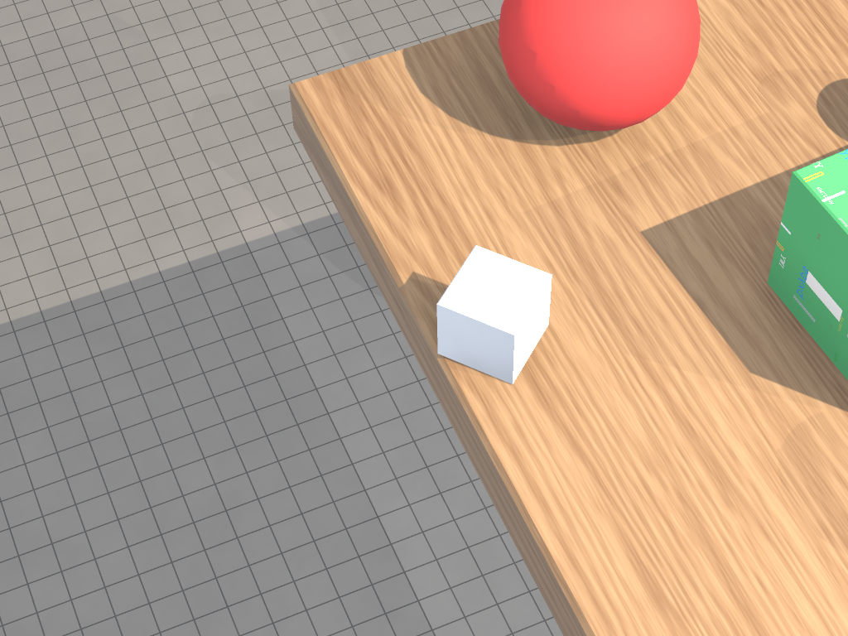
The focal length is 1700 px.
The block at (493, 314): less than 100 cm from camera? yes
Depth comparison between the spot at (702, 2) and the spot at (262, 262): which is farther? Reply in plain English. I'd go with the spot at (262, 262).
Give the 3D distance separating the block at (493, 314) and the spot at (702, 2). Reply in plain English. Close to 21.7 cm.
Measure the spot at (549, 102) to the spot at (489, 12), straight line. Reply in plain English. It comes to 142.0 cm.
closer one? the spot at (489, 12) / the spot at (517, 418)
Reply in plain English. The spot at (517, 418) is in front.
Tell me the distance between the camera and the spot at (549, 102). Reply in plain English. Estimated at 65.6 cm.
